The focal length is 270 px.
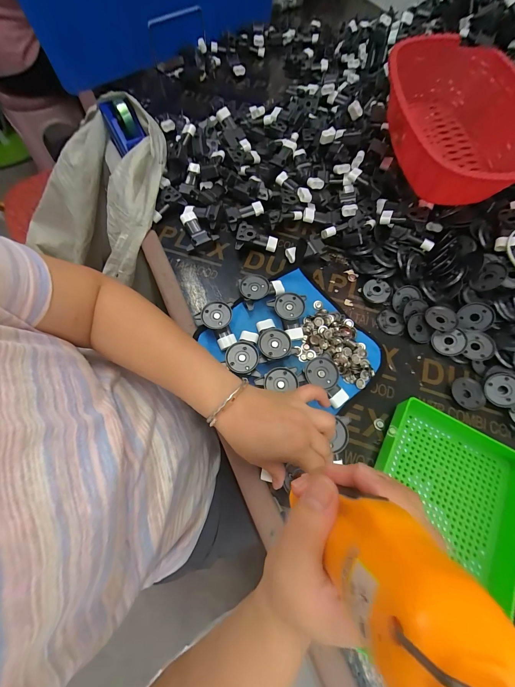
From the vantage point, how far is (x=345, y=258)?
45.2 cm

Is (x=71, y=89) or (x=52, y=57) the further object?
(x=71, y=89)

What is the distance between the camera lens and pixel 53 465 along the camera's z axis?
0.199 m

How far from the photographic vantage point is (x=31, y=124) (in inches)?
42.80

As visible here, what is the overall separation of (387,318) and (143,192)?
42.6 cm

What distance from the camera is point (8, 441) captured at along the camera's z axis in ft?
0.585

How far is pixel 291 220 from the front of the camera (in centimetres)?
46.7

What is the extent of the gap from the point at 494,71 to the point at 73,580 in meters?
0.813

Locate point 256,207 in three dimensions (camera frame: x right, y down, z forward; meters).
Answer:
(-0.002, -0.232, 0.461)

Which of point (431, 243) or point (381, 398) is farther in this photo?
point (431, 243)

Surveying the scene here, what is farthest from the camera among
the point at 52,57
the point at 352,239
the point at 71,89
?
the point at 71,89

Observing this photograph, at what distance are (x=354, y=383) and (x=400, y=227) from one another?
0.833 ft

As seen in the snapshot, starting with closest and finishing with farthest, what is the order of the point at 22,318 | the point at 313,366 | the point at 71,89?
the point at 22,318
the point at 313,366
the point at 71,89

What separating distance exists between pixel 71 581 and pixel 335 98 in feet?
2.718

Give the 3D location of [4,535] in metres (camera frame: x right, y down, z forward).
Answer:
(-0.153, 0.116, 0.163)

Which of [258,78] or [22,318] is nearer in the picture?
[22,318]

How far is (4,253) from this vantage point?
0.217m

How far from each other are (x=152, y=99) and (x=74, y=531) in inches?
32.26

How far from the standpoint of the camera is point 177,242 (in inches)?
17.95

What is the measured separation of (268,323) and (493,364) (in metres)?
0.315

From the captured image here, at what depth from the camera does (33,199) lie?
907 mm

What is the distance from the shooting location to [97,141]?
0.519 m

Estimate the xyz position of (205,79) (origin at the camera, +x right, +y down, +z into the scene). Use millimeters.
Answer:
(-120, -606, 619)
